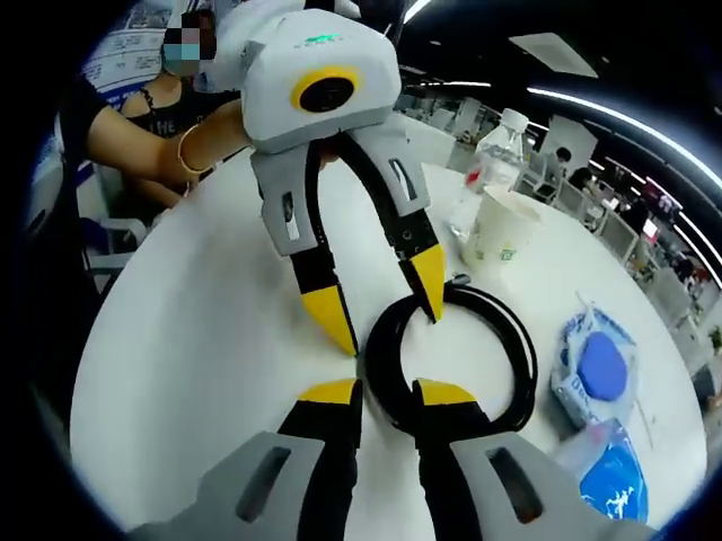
How far does the camera sit from the surface at (553, 239), in cm? Format: JSON
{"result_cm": 43.7}
How far does the camera sit from the surface at (448, 362), in cm? Format: JSON
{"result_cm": 16.0}
How far does the camera sit from the surface at (562, 143), in cm? Format: JSON
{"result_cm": 340.2}
How far does the camera sit from the surface at (538, 193), in cm? Format: JSON
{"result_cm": 289.1}
How far does the camera sit from the surface at (432, 78), in cm? Format: JSON
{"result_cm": 405.3}
How far does the camera sit from the surface at (210, 257), in cm? Format: JSON
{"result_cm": 17.6}
Tell me how far into the scene the surface at (358, 141) sits, measured from the camera. Report lengths in cm. Format: JSON
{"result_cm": 12.1}
distance the surface at (562, 143) and the surface at (358, 141)
Report lengths in cm. Format: JSON
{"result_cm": 558.8}
